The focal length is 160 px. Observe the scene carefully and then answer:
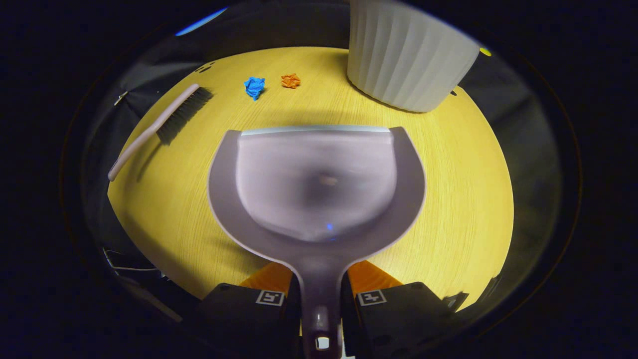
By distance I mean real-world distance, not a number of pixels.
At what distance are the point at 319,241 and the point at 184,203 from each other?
18.2 cm

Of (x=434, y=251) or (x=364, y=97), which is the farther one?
(x=364, y=97)

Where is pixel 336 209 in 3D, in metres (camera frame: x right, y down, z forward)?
(0.016, 0.028, 0.153)

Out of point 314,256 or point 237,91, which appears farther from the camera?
point 237,91

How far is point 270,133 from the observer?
6.45 inches

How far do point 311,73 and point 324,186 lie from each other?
0.808ft

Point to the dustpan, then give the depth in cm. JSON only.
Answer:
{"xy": [319, 189], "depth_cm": 15.9}

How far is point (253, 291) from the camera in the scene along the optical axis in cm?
6.5

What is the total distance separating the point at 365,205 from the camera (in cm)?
15.3

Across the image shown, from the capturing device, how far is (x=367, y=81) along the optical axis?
169mm

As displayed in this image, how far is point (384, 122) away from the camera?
186 millimetres

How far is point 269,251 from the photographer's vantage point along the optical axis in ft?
0.38

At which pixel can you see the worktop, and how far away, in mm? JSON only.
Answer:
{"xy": [448, 199], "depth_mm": 150}

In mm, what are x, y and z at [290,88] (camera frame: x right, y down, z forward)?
(-47, -176, 213)

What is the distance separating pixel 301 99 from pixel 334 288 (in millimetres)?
251

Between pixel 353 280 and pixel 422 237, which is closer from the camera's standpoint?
pixel 353 280

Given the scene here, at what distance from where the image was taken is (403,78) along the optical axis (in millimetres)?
126

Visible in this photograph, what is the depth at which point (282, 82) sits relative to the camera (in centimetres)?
20.7

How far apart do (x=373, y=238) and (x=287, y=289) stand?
0.09m
